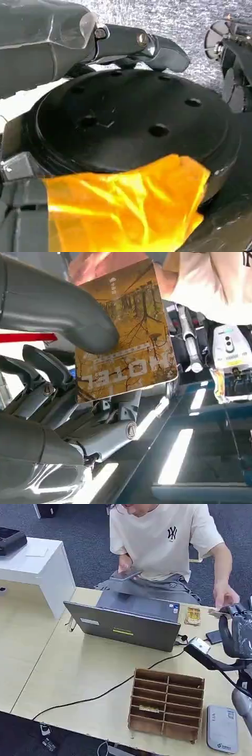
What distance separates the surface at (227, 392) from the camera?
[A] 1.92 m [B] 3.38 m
[A]
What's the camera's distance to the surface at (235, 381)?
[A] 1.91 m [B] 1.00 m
[A]
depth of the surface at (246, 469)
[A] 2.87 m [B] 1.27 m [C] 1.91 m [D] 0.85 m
[C]
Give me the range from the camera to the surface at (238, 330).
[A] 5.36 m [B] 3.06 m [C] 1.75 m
[C]
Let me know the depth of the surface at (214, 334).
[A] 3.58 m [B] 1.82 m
[B]
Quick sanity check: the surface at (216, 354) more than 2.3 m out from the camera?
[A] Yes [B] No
[B]
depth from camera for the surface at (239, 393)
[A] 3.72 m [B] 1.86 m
[B]
